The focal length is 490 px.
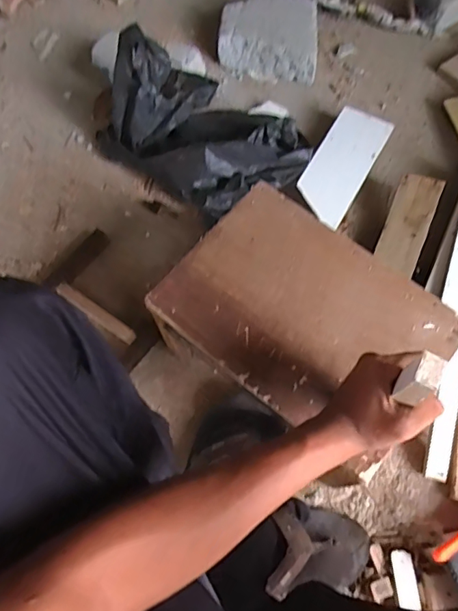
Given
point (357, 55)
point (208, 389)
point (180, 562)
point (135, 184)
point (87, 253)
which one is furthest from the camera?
point (357, 55)

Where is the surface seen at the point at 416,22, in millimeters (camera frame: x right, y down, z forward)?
(401, -604, 1037)

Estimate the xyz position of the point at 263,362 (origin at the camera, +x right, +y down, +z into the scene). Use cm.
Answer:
(3.9, 6.5, 55.0)

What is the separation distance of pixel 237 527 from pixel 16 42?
3.742 ft

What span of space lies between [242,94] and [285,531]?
821 millimetres

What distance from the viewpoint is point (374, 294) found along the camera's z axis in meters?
0.577

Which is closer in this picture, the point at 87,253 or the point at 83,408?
the point at 83,408

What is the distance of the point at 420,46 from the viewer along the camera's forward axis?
104.1cm

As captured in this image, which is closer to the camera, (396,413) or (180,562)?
(180,562)

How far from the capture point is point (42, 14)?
3.681 feet

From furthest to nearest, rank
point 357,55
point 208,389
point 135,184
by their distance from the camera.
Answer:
point 357,55, point 135,184, point 208,389

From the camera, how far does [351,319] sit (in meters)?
0.566

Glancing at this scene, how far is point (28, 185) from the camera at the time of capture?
36.04 inches

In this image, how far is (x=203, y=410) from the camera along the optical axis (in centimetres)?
74.4

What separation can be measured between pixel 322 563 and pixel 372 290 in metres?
0.378

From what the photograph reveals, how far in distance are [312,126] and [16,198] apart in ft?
1.900

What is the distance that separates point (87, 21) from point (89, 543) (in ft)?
3.834

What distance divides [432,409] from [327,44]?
0.927 m

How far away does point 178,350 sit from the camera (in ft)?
2.499

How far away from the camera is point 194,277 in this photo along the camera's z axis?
586 mm

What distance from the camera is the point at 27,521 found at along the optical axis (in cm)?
34.0

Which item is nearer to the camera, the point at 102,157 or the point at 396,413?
the point at 396,413

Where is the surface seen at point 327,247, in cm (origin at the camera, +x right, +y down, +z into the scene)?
(12.2, -7.1, 59.8)
